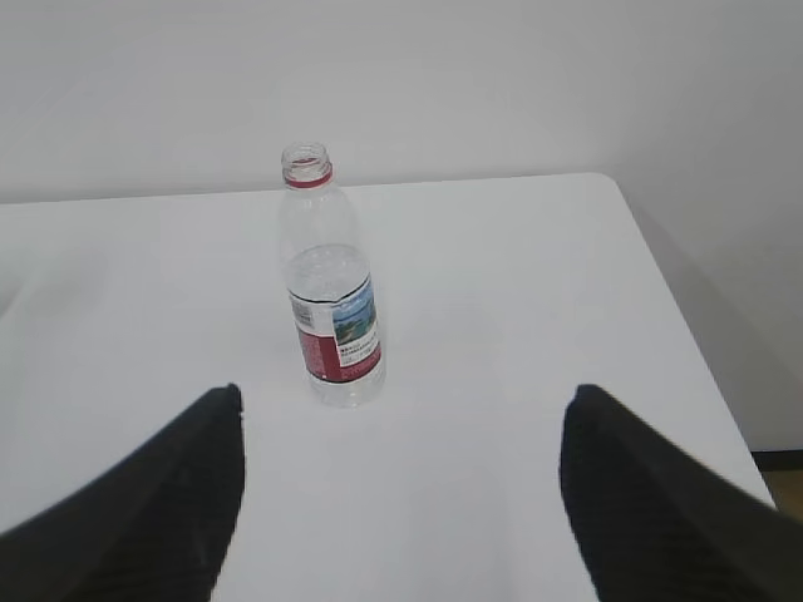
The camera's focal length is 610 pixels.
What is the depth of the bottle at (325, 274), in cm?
41.6
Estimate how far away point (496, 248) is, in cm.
61.8
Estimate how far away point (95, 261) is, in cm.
63.3
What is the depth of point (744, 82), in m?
0.648
